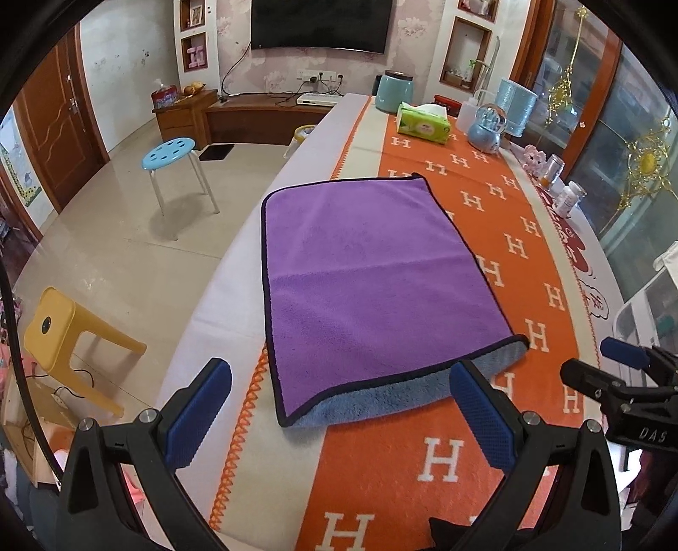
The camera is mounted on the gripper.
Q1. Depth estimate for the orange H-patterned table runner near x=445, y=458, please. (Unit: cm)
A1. 20.1 cm.

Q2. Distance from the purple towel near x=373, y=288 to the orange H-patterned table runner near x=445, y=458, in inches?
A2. 8.1 in.

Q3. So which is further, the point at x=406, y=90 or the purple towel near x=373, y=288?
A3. The point at x=406, y=90.

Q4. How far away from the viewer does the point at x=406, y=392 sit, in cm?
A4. 21.9 cm.

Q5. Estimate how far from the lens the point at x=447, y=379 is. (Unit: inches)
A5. 9.0 in.

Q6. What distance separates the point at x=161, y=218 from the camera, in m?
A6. 1.374 m.

